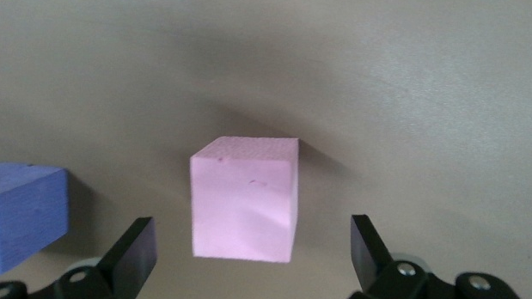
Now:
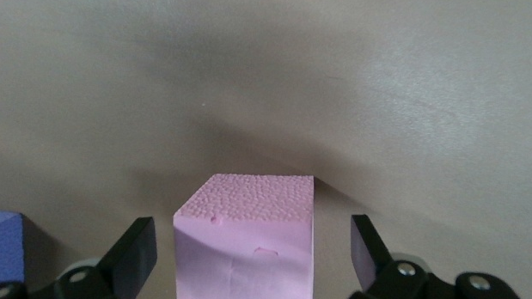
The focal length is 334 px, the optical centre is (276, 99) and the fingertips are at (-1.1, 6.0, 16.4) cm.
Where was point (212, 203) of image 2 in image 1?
[219, 151]
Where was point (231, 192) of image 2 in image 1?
[233, 146]
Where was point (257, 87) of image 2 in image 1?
[255, 68]
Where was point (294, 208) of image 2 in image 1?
[280, 154]
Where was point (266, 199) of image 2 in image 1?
[260, 150]
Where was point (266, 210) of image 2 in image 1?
[259, 155]
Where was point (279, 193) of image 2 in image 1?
[270, 147]
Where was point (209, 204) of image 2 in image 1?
[217, 151]
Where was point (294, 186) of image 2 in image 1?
[282, 143]
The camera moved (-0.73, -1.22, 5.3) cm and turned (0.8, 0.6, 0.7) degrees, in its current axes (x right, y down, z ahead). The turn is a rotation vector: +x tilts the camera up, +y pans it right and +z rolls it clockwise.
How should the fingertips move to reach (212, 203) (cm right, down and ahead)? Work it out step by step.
Same point in image 1: (219, 151)
Lens distortion: small
With the camera's turn undone = (219, 151) rotated by (-0.8, -0.6, -0.7) degrees = (216, 157)
Disparity in y = 157 − 203 = -46 px
Pixels from centre = 157 − 99 = 58 px
Depth = (focal length × move down − pixels from centre × move ahead) / disparity = (334 × (-1.22) − 58 × 5.3) / (-46) = (-407.48 − 307.4) / (-46) = -714.88 / (-46) = 15.5 cm
Right of the camera = (x − centre x) × depth / focal length = (212 − 276) × 15.5 / 334 = -3.0 cm
Down from the camera = (y − centre y) × depth / focal length = (203 − 99) × 15.5 / 334 = 4.8 cm
Offset = (right, down, depth) − fingertips = (-3.0, 4.8, 15.5) − (-1.1, 6.0, 16.4) = (-1.9, -1.2, -0.9) cm
Is that point where the fingertips would close? maybe
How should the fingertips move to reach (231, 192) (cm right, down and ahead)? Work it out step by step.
Same point in image 1: (233, 146)
Lens distortion: small
With the camera's turn undone = (233, 146) rotated by (-0.8, -0.6, -0.7) degrees = (230, 151)
Disparity in y = 151 − 192 = -41 px
Pixels from centre = 151 − 99 = 52 px
Depth = (focal length × move down − pixels from centre × move ahead) / disparity = (334 × (-1.22) − 52 × 5.3) / (-41) = (-407.48 − 275.6) / (-41) = -683.08 / (-41) = 16.7 cm
Right of the camera = (x − centre x) × depth / focal length = (231 − 276) × 16.7 / 334 = -2.2 cm
Down from the camera = (y − centre y) × depth / focal length = (192 − 99) × 16.7 / 334 = 4.6 cm
Offset = (right, down, depth) − fingertips = (-2.2, 4.6, 16.7) − (-1.1, 6.0, 16.4) = (-1.1, -1.4, 0.3) cm
Is that point where the fingertips would close? maybe
